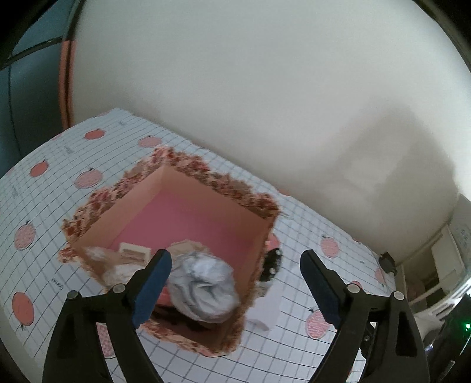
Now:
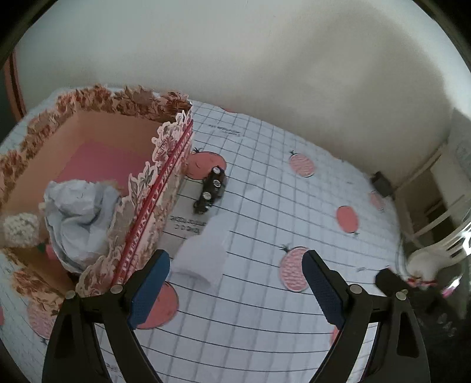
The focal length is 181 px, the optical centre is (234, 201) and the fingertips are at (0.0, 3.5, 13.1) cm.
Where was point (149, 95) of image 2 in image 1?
[247, 189]
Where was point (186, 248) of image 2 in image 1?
[256, 305]
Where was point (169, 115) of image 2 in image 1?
[257, 207]
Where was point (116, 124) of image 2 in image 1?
[203, 193]
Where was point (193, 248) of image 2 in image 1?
[260, 306]
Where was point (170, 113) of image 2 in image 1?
[259, 206]
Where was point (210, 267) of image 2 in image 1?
[270, 318]
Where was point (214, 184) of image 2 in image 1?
[275, 262]
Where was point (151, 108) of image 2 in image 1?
[244, 197]
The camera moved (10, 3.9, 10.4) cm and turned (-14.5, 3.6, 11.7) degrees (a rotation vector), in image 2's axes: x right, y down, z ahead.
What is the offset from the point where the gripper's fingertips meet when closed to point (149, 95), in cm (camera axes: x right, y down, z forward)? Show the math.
Same point in image 1: (247, 189)
Lens distortion: too large to triangulate
Estimated depth ≈ 18.8 cm
Right of the camera ≈ -11.2 cm
Down from the camera ≈ -13.9 cm
From the fingertips = (right, down, depth) - fingertips = (-11.2, -13.9, 18.8) - (0.0, 3.5, 13.1) = (-11.2, -17.4, 5.7) cm
Between the fingers? no
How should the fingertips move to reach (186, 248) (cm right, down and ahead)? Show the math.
Same point in image 1: (256, 305)
Lens distortion: too large to triangulate
Estimated depth ≈ 20.1 cm
Right of the camera ≈ -5.6 cm
Down from the camera ≈ 5.4 cm
From the fingertips = (right, down, depth) - fingertips = (-5.6, 5.4, 20.1) - (0.0, 3.5, 13.1) = (-5.6, 1.9, 7.0) cm
Between the fingers? no
